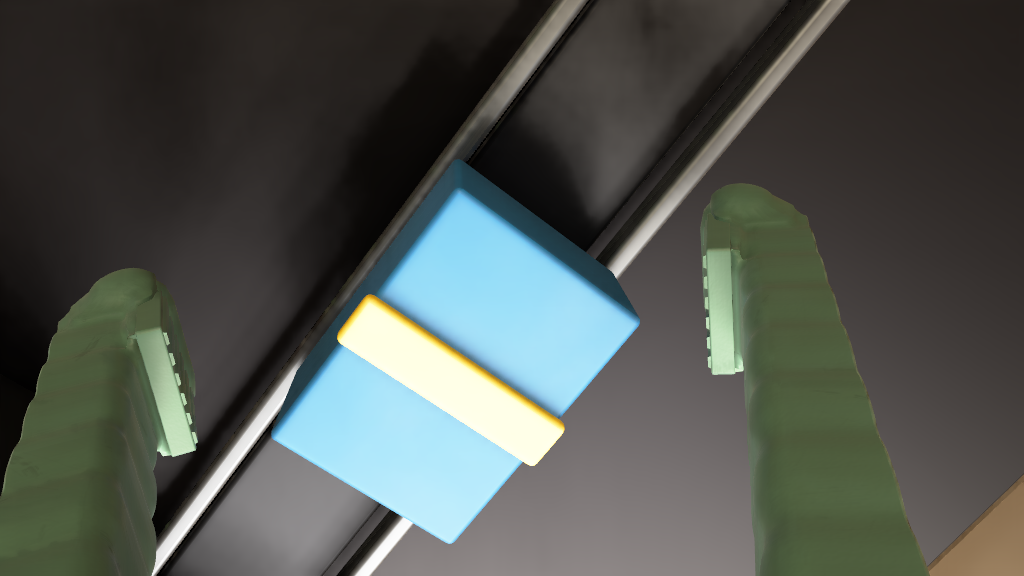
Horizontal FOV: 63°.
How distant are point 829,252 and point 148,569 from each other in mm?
243

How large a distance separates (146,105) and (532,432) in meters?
0.161

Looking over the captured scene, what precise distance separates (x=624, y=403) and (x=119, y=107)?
201 mm

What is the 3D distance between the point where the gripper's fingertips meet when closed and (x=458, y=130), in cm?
6.1

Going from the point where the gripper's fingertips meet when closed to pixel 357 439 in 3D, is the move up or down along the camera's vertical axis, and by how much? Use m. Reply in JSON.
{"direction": "down", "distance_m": 0.041}

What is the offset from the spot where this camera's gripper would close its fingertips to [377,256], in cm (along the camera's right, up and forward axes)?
(-2.4, 1.2, 3.4)

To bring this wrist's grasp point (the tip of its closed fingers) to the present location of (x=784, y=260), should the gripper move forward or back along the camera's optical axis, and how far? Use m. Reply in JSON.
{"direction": "back", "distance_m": 0.049}

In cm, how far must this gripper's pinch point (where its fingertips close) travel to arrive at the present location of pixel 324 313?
6.3

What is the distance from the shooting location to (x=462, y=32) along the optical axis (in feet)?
0.877

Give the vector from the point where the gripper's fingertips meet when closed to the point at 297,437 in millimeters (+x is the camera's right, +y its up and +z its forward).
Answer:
(-42, -40, 3)

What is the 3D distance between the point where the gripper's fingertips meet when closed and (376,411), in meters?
0.038

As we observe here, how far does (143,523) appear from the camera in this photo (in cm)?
14.7

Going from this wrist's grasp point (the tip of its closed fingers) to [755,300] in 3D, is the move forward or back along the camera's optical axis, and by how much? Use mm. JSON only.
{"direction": "back", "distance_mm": 66}

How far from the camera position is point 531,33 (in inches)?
10.04

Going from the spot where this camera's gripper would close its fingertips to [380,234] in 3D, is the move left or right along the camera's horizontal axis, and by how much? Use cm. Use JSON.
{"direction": "left", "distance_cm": 2.7}

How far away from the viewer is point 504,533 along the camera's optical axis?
0.329 meters

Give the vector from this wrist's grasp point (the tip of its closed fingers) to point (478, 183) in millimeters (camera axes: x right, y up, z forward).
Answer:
(9, 32, 7)

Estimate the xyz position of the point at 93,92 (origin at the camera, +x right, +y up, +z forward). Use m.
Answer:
(-0.133, 0.062, 0.266)

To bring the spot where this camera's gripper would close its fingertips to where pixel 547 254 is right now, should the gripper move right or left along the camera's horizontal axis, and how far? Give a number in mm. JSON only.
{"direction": "right", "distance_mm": 28}

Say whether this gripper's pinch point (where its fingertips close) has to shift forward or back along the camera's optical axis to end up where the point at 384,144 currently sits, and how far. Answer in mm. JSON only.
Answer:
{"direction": "forward", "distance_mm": 44}
